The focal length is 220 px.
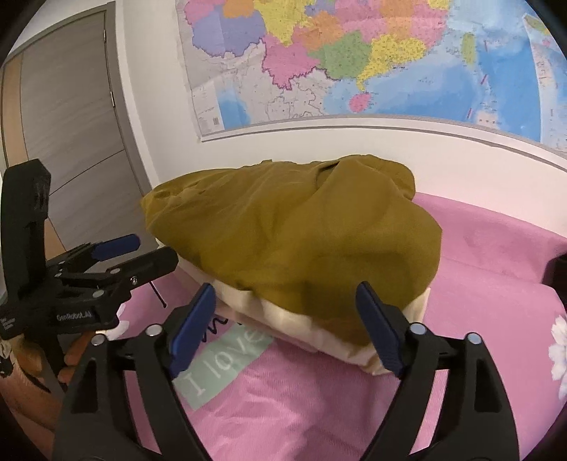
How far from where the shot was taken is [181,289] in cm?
27.6

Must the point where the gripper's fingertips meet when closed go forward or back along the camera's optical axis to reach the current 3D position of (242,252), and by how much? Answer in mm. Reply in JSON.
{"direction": "forward", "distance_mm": 40}

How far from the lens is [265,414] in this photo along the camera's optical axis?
0.131 meters

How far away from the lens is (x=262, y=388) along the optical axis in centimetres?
15.1

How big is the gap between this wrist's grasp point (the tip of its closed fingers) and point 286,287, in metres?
0.020

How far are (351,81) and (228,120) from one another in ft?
1.054

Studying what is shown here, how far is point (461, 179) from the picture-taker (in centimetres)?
21.4

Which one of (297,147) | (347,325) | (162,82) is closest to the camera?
(347,325)

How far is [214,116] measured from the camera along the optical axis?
489 millimetres

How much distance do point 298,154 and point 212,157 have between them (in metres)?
0.323

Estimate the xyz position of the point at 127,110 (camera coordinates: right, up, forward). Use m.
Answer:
(-0.904, 0.710, 0.889)

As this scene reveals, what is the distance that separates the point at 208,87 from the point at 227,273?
51.1 centimetres

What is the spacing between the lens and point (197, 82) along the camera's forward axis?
1.517 feet

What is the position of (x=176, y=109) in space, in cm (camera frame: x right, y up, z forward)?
(-36.5, 42.4, 60.1)

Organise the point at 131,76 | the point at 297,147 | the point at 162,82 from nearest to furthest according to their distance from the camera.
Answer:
the point at 297,147 → the point at 162,82 → the point at 131,76

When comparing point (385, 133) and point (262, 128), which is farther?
point (262, 128)

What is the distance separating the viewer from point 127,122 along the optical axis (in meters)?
0.915

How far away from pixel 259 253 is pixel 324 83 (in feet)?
0.921

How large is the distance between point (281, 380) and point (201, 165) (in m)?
0.669

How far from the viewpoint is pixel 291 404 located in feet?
0.445

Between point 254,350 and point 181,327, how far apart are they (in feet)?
0.441

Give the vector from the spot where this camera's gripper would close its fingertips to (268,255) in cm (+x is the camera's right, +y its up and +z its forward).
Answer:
(-1.2, 1.9, 3.6)

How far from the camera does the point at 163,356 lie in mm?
61

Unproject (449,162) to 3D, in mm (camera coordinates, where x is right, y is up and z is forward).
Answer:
(218, 92, 216)

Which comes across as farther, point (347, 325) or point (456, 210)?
point (456, 210)

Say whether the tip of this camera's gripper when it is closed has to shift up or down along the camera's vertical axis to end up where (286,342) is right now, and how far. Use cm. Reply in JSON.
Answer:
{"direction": "down", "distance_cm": 6.5}

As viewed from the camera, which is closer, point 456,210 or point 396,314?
point 396,314
